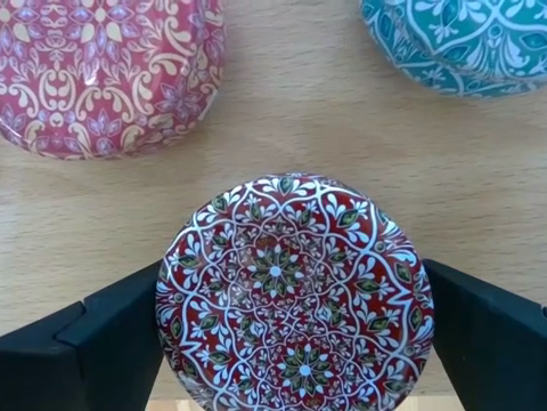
fingertip-to-dark red patterned tin at (292, 290) distance:
31 mm
fingertip-to-blue tin at (487, 41) distance:
73 mm
fingertip-to-pink tin at (81, 69) distance:
76 mm
